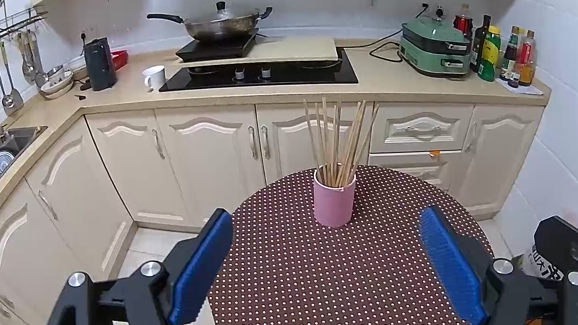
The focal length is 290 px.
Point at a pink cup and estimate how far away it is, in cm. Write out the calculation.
Location: (335, 196)
Endpoints: (313, 201), (353, 200)
Span in the image = √((353 - 313)² + (201 - 200)²) = 40 px
True span ≈ 7.7 cm
Depth = focal length · true span / span in the image = 290 · 7.7 / 40 = 55.8 cm
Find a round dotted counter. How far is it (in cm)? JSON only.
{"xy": [348, 312], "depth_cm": 39.8}
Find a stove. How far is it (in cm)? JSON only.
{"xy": [261, 74], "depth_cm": 100.5}
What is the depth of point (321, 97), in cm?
91.3
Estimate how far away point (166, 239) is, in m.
1.25
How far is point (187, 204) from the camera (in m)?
1.17
